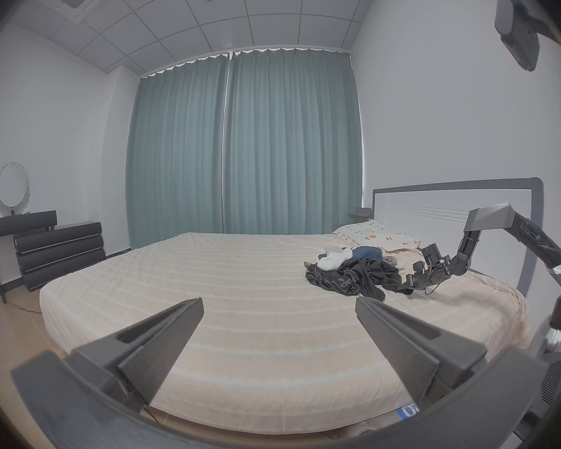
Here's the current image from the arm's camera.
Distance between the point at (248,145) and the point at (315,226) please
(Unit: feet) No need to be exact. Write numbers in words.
four feet
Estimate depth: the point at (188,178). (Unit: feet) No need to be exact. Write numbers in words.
six feet
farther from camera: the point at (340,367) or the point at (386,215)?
the point at (386,215)
